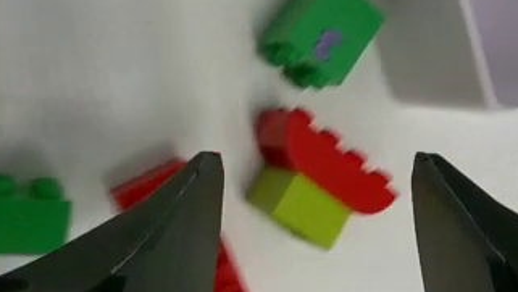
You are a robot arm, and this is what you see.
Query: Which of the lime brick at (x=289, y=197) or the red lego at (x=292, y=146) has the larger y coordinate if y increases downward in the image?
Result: The lime brick
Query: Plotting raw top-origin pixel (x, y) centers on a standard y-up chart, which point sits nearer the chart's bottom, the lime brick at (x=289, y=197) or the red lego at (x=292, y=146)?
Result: The red lego
